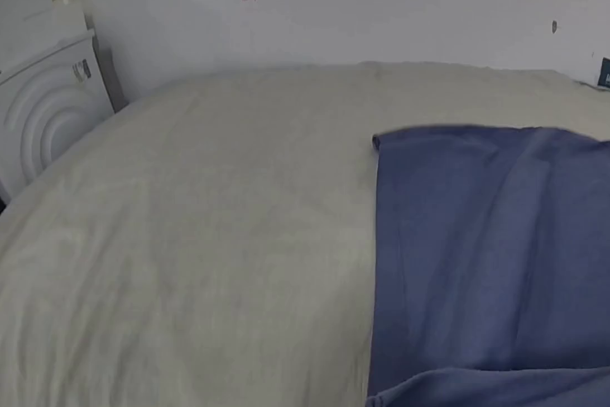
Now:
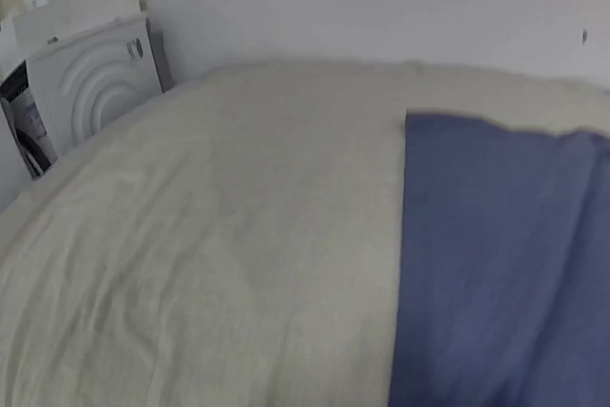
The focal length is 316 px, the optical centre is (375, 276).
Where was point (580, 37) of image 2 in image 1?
[549, 27]
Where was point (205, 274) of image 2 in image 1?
[150, 374]
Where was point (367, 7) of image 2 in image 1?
[321, 7]
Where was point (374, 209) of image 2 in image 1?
[328, 278]
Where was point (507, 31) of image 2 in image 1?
[471, 24]
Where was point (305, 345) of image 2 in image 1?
out of view
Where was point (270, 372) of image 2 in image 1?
out of view
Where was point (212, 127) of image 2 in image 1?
[154, 164]
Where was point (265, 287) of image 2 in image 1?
[212, 392]
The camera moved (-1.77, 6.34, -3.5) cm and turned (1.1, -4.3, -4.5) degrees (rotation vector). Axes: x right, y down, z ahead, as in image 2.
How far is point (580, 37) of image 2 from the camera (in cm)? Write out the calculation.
Match in image 1: (549, 27)
Lens distortion: too large to triangulate
Depth ≈ 73.0 cm
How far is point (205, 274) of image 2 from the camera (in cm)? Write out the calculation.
Match in image 1: (150, 374)
Lens distortion: too large to triangulate
Depth ≈ 23.0 cm
